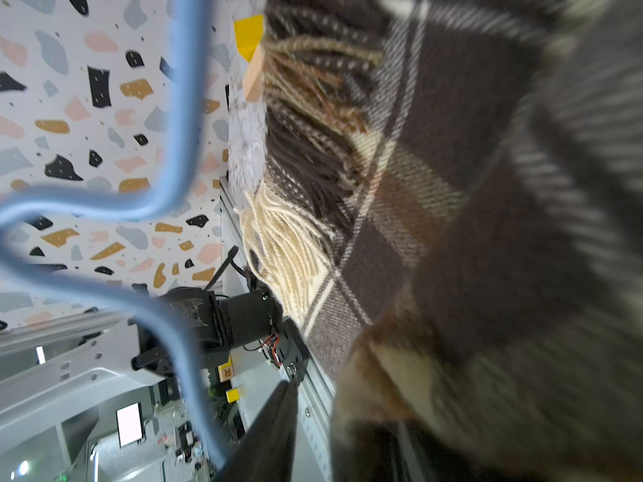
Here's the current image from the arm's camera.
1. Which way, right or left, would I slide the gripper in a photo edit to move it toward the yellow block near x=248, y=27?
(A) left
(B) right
(A) left
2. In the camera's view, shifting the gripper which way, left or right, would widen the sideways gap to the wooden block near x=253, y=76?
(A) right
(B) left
(A) right
